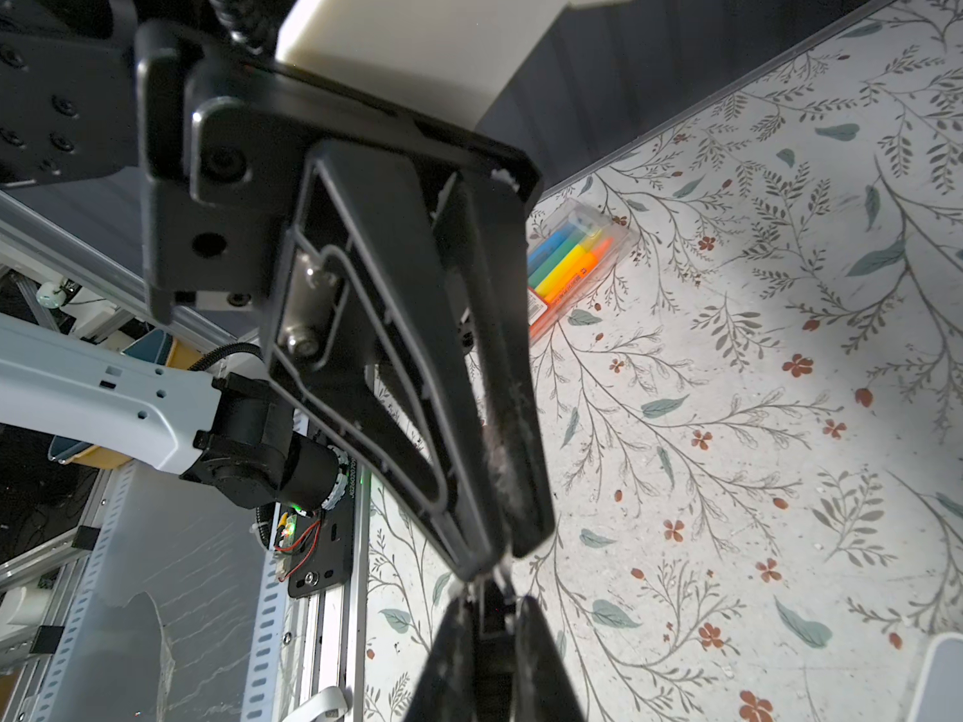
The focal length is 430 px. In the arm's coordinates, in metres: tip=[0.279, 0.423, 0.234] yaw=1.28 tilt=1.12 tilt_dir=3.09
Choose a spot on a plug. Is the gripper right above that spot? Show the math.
Plug: pixel (493, 664)
Spot straight below the gripper: (654, 659)
Gap right in the picture ≈ 0.004 m
Gap up in the picture ≈ -0.008 m
Picture right, in the arm's axes = (cos(yaw), sin(yaw)) = (cos(1.28), sin(1.28)) = (0.287, 0.958)
Picture up, in the arm's axes = (-sin(yaw), cos(yaw)) = (-0.958, 0.287)
Move = gap right × picture right + gap up × picture up = 0.004 × (0.287, 0.958) + (-0.008) × (-0.958, 0.287) = (0.009, 0.002) m
New position = tip + move = (0.279, 0.423) + (0.009, 0.002) = (0.288, 0.425) m
Length of the move = √(0.009² + 0.002²) = 0.009 m
Lined up (within 0.02 m)? 0.009 < 0.02, so yes
